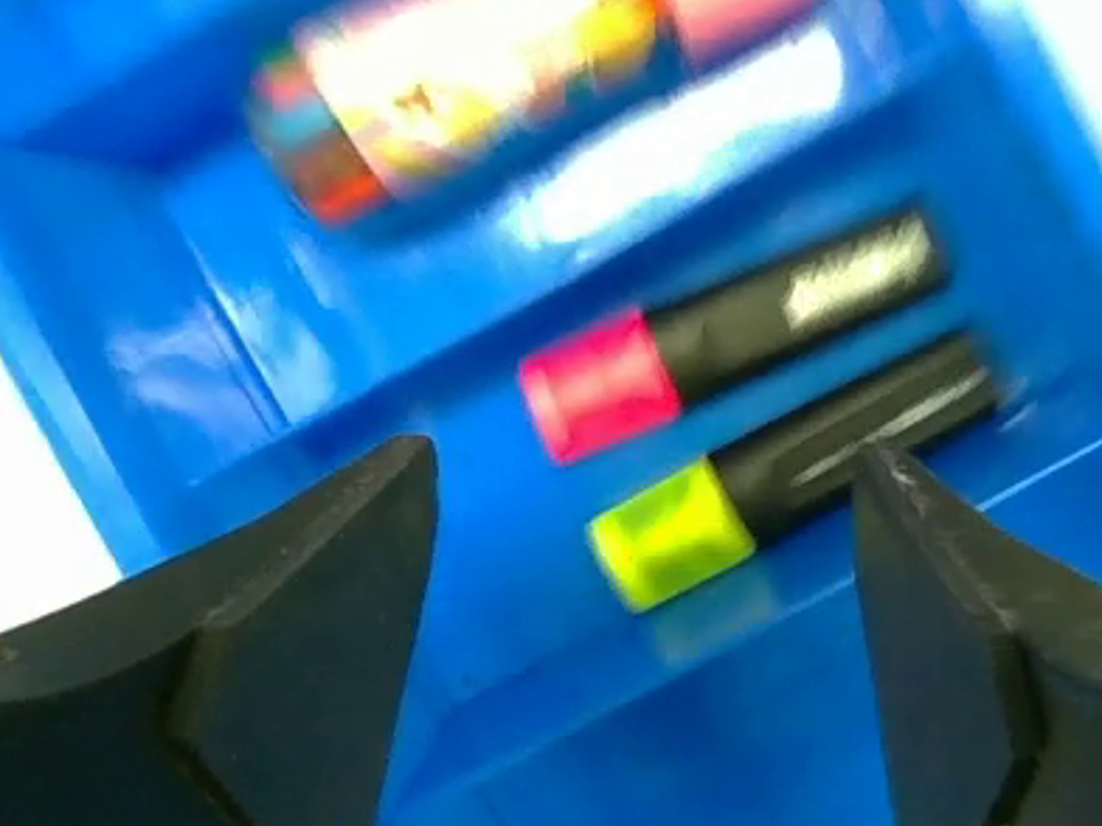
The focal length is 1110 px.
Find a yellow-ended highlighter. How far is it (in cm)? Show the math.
Pixel: (709, 515)
Edge pixels: (606, 570), (991, 371)
Apparent span = sqrt((991 - 606)^2 + (570 - 371)^2) = 433 px
True span ≈ 10.6 cm
Distance from the camera = focal length * true span / apparent span = 1110 * 10.6 / 433 = 27.2 cm
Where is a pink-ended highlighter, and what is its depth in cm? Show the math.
Pixel: (608, 386)
Edge pixels: (536, 419), (933, 233)
Apparent span = sqrt((933 - 536)^2 + (419 - 233)^2) = 438 px
True span ≈ 10.7 cm
Distance from the camera = focal length * true span / apparent span = 1110 * 10.7 / 438 = 27.1 cm
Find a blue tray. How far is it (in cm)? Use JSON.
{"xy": [633, 816], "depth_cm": 29.1}
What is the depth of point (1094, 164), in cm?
19.7
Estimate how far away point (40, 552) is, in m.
0.297
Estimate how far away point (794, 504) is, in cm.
26.8
